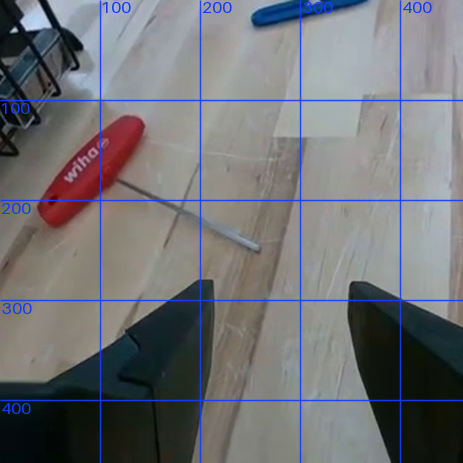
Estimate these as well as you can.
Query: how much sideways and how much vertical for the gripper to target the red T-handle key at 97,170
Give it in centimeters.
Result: 8.9 centimetres left, then 0.4 centimetres up.
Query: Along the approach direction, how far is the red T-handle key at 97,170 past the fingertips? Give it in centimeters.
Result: 13.3 centimetres.
